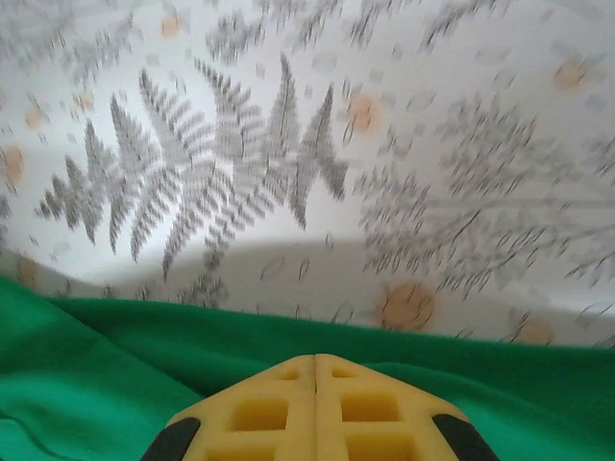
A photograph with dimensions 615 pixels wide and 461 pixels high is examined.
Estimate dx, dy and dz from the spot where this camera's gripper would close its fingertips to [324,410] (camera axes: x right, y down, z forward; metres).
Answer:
(0.001, -0.004, -0.028)

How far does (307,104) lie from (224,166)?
0.05m

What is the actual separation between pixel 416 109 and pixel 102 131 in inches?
5.91

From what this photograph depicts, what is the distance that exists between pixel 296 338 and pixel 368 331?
0.091 ft

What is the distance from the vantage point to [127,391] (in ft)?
0.46

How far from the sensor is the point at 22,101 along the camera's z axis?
0.653 feet

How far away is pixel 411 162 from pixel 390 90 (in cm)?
3.2

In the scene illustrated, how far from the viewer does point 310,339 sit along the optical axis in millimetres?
143

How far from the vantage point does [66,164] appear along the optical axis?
7.38 inches

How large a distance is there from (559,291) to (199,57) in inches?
7.12

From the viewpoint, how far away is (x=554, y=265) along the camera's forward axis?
0.13m

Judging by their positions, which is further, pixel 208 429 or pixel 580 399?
pixel 580 399

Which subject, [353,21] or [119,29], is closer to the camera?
[353,21]

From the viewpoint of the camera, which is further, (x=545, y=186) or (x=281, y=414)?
(x=545, y=186)

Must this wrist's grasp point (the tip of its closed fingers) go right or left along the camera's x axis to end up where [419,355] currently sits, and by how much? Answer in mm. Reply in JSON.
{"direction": "right", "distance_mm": 38}

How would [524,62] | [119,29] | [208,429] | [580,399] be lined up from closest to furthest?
1. [208,429]
2. [580,399]
3. [524,62]
4. [119,29]

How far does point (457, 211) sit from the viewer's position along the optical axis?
14.2 centimetres

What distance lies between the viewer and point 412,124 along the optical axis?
0.15 metres

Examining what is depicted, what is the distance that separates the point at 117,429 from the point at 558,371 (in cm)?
15.9

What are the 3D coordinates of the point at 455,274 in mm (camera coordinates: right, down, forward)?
(54, 16, 140)

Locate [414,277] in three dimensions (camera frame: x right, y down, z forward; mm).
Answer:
(40, 18, 143)

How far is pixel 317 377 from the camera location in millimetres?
77

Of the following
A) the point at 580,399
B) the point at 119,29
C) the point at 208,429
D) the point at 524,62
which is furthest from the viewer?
the point at 119,29

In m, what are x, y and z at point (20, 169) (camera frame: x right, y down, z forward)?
(-0.151, -0.032, 0.194)

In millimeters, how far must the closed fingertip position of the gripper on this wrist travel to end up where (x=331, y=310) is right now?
56

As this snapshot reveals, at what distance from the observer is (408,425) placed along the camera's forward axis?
0.06 m

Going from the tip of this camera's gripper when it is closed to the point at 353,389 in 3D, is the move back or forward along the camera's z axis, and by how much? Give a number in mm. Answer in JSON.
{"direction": "back", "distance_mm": 21}
